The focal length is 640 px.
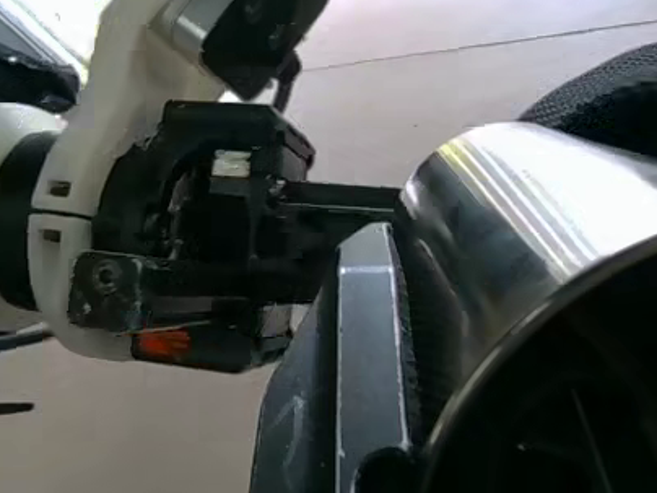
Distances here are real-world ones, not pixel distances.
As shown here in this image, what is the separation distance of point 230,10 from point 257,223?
4.9cm

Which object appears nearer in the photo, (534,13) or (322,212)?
(322,212)

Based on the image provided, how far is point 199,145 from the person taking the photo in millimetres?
148

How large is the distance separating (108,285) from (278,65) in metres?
0.069

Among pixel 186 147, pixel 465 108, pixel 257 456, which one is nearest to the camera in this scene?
pixel 257 456

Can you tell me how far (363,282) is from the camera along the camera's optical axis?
0.221ft

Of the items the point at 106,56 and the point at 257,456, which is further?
the point at 106,56

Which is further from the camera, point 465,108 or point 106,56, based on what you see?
point 465,108

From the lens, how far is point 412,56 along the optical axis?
0.414 meters

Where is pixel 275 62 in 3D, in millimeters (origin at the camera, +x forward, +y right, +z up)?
(164, -14, 47)

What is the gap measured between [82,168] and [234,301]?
0.153 ft

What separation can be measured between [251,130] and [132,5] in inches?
1.60

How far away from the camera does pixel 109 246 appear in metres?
0.144

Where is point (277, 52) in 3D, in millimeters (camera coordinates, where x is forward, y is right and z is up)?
(162, -13, 49)

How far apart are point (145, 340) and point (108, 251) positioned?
0.024 meters

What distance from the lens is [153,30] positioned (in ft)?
0.489

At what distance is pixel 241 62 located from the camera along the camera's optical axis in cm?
15.6

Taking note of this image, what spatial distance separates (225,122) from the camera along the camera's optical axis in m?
0.149

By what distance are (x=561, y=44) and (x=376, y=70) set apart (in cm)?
15.7

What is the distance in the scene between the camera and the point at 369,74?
1.451 ft

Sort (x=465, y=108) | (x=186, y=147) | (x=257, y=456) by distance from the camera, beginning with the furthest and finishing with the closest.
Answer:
(x=465, y=108)
(x=186, y=147)
(x=257, y=456)

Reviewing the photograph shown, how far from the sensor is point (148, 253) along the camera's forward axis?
14.4cm

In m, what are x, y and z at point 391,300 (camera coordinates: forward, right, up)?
(0.065, 0.006, -0.005)
